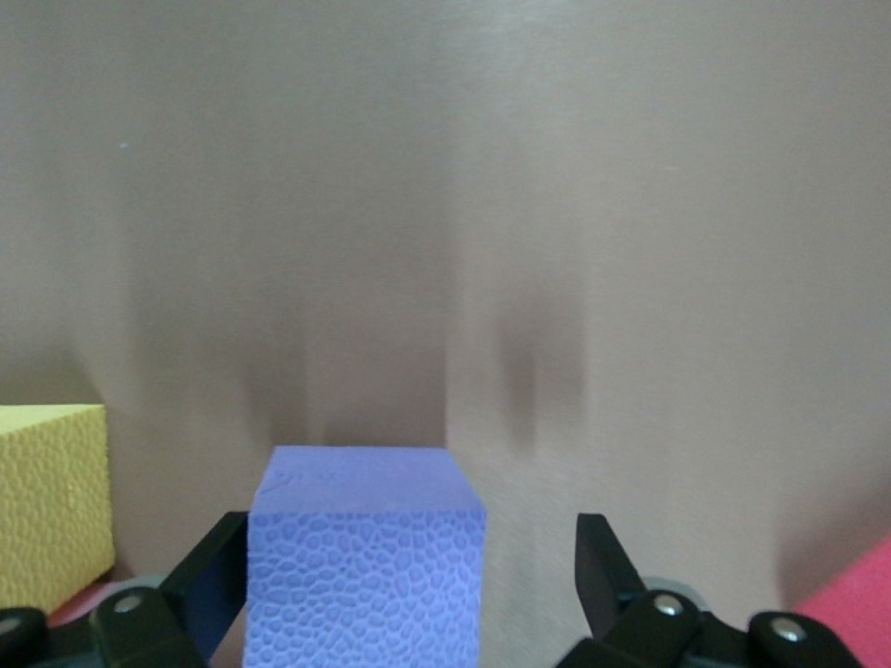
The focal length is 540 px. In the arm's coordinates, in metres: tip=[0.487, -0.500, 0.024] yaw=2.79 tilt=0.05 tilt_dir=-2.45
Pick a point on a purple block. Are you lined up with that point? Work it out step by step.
Purple block: at (366, 555)
Going straight down, the gripper lands at: (416, 543)
Offset right in the image: about -0.008 m
Offset up in the image: about 0.014 m (as if seen from straight overhead; perspective puts the point's pixel below the landing spot)
Image right, in the arm's axes = (cos(yaw), sin(yaw)) = (cos(2.79), sin(2.79)) = (-0.939, 0.344)
Image up, in the arm's axes = (-sin(yaw), cos(yaw)) = (-0.344, -0.939)
Move = offset right * image right + offset up * image up = -0.008 * (-0.939, 0.344) + 0.014 * (-0.344, -0.939) = (0.003, -0.016) m
New position = tip + move = (0.487, -0.500) + (0.003, -0.016) = (0.490, -0.516) m
Length of the move = sqrt(0.003^2 + (-0.016)^2) = 0.016 m
Lined up (within 0.02 m)? 0.016 < 0.02, so yes
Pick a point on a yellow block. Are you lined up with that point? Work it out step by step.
Yellow block: at (49, 503)
Going straight down, the gripper lands at: (416, 543)
Offset right in the image: about -0.114 m
Offset up in the image: about 0.014 m
Image right, in the arm's axes = (cos(yaw), sin(yaw)) = (cos(2.79), sin(2.79)) = (-0.939, 0.344)
Image up, in the arm's axes = (-sin(yaw), cos(yaw)) = (-0.344, -0.939)
Move = offset right * image right + offset up * image up = -0.114 * (-0.939, 0.344) + 0.014 * (-0.344, -0.939) = (0.102, -0.052) m
New position = tip + move = (0.487, -0.500) + (0.102, -0.052) = (0.589, -0.552) m
Length of the move = sqrt(0.102^2 + (-0.052)^2) = 0.114 m
Lined up (within 0.02 m)? 0.114 >= 0.02, so no
